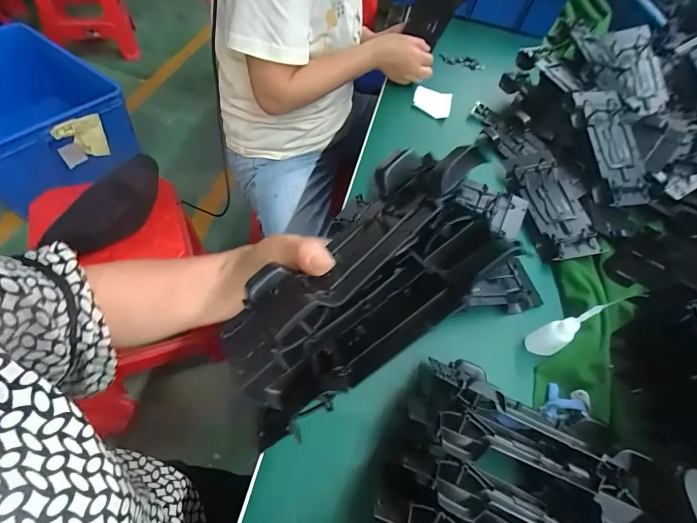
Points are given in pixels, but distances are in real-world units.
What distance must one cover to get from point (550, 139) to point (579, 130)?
43 mm

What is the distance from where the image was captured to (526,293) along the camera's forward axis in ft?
1.477

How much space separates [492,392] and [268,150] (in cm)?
62.1

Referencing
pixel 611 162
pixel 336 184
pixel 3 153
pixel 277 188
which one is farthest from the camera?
pixel 3 153

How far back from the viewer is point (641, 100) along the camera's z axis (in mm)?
625

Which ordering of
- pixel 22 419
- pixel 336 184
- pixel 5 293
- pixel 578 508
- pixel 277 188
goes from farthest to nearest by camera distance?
pixel 336 184 → pixel 277 188 → pixel 578 508 → pixel 5 293 → pixel 22 419

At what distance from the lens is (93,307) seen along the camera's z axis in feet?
1.017

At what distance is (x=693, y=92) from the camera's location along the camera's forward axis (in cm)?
63.3

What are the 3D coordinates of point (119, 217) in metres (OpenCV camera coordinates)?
(-0.412, -0.078, 0.654)

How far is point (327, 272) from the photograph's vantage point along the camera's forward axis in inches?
9.02

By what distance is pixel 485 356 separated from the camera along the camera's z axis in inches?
16.47

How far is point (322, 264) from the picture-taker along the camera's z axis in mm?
226

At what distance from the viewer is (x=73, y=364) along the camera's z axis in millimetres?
311

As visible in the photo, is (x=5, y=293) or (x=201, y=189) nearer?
(x=5, y=293)

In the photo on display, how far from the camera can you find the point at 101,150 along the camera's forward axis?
1.227m

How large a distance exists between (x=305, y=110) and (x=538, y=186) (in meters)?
0.443

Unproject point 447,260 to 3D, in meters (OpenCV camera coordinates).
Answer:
(0.060, 0.000, 0.221)

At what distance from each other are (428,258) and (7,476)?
24.9 centimetres

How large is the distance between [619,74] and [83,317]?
819 millimetres

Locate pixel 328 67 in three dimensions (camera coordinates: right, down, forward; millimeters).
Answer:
(-33, -324, 608)

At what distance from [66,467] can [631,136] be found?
2.456 feet

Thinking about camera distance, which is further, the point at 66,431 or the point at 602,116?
the point at 602,116
